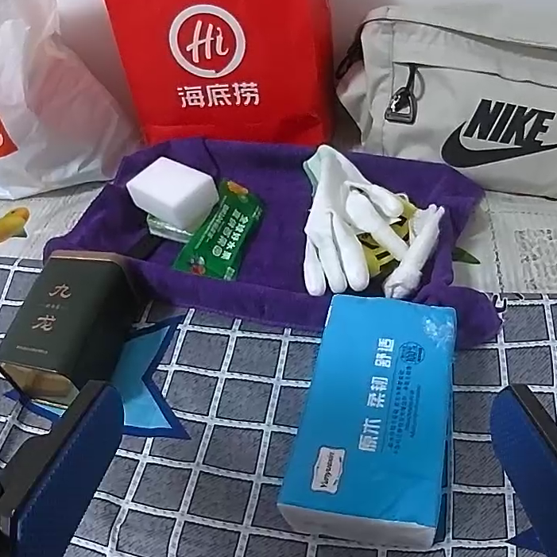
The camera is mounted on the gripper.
1. Suppose the blue soft tissue pack is moved to where the white sponge block at x=169, y=186 now sits. Which way does it go in the image, right or left?
left
2. Suppose I rotate this shot 90° counterclockwise to make it portrait. Will the blue soft tissue pack sit higher or lower in the frame than the white sponge block at x=169, y=186?
higher
3. Towing the white sponge block at x=169, y=186 and the blue soft tissue pack away from the lens together, is the blue soft tissue pack the trailing one?
yes
4. Moving at the same steady speed straight from the camera, which could the gripper reach last, the blue soft tissue pack or the white sponge block at x=169, y=186?
the white sponge block
